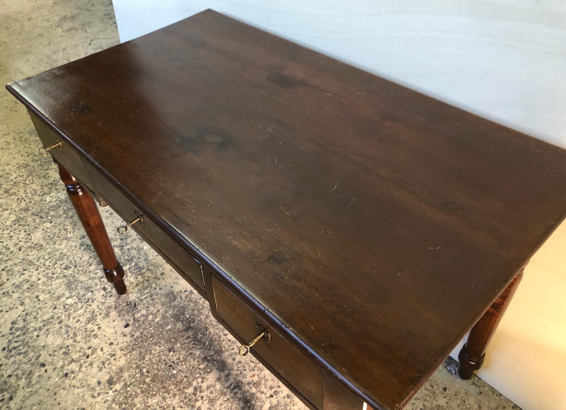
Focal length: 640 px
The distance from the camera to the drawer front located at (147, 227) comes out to 4.8 feet.
